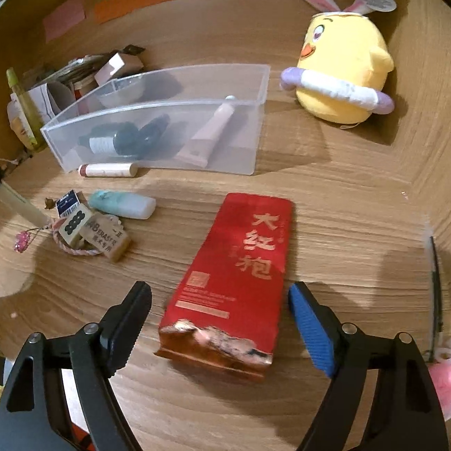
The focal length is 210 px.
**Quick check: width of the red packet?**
Edge to edge, the red packet spans 5.3 centimetres.

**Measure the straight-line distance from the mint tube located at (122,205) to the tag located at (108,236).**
The Euclidean distance from the mint tube to the tag measures 3.2 centimetres.

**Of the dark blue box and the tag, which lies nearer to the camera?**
Weighing the dark blue box against the tag for camera distance, the nearer is the tag.

